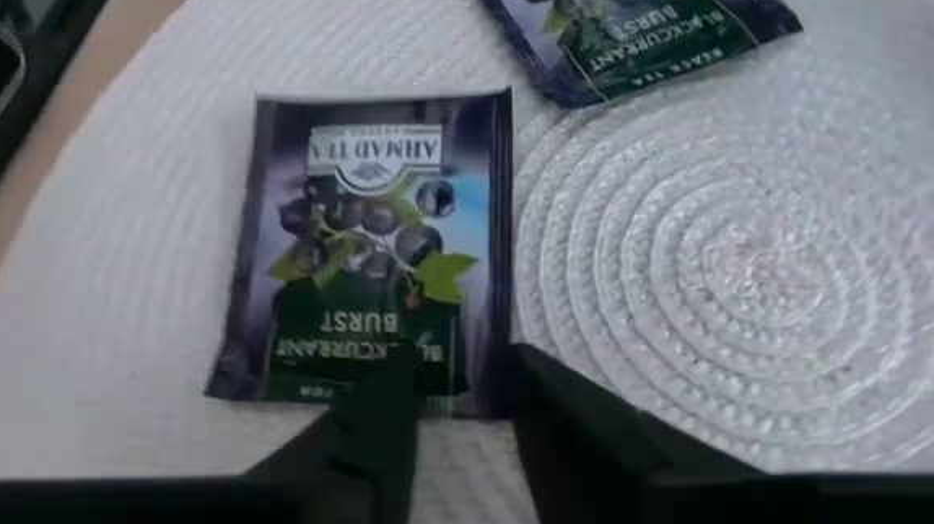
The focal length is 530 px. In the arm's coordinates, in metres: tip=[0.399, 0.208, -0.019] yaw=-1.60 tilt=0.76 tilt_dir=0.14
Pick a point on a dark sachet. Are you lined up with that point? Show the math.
Dark sachet: at (371, 274)
Spot straight below the gripper: (472, 364)
Gap right in the image ≈ -0.016 m
Gap up in the image ≈ 0.013 m
Image right, in the arm's axes = (cos(yaw), sin(yaw)) = (cos(-1.60), sin(-1.60)) = (-0.029, -1.000)
Image up, in the arm's axes = (-sin(yaw), cos(yaw)) = (1.000, -0.029)
Move = gap right × image right + gap up × image up = -0.016 × (-0.029, -1.000) + 0.013 × (1.000, -0.029) = (0.013, 0.016) m
New position = tip + move = (0.399, 0.208) + (0.013, 0.016) = (0.412, 0.224) m
Distance to move = √(0.013² + 0.016²) = 0.021 m
Lined up (within 0.02 m)? 0.021 ≥ 0.02, so no
